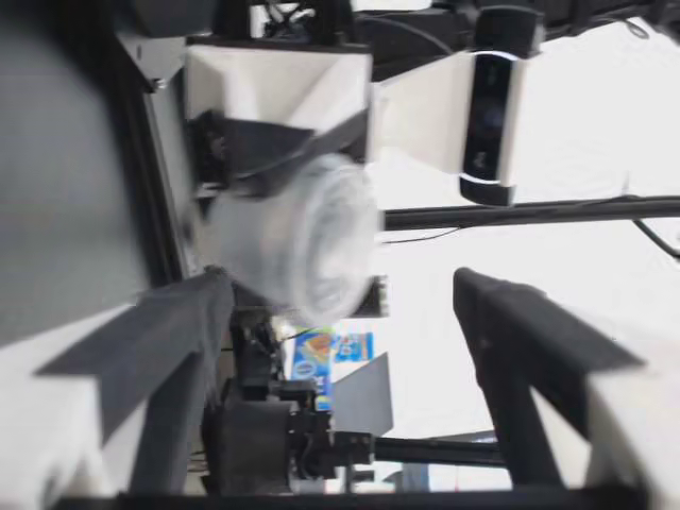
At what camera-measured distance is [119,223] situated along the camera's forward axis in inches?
19.85

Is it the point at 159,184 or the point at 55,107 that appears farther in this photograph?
the point at 159,184

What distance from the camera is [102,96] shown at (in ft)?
1.591

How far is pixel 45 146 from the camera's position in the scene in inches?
15.87

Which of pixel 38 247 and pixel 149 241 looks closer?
pixel 38 247

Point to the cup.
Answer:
(307, 240)

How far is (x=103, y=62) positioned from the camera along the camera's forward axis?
49.0 cm

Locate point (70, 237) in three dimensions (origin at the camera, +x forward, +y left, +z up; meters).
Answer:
(0.429, 0.184, 0.009)

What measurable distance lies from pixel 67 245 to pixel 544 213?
0.548 m

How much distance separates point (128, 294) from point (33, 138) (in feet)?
0.521

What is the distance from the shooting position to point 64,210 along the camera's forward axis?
1.387 ft

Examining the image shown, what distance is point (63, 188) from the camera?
42.2 cm

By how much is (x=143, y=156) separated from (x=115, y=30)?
110 mm

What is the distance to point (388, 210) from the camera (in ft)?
2.558

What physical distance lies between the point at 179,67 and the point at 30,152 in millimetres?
206

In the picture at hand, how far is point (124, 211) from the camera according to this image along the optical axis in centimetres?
51.5

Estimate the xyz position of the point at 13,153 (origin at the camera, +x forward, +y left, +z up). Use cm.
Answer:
(36.9, 19.0, 5.4)
